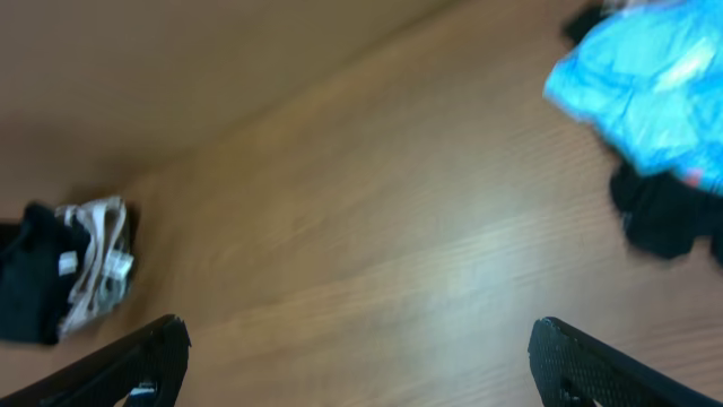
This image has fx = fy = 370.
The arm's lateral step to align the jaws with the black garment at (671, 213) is 33 centimeters to the right.
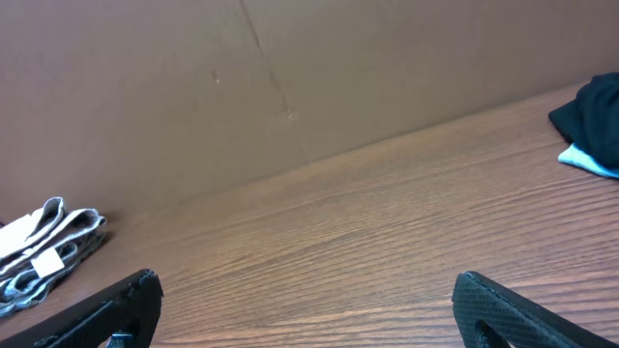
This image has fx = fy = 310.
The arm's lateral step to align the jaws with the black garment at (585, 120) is 33 centimeters to the right.
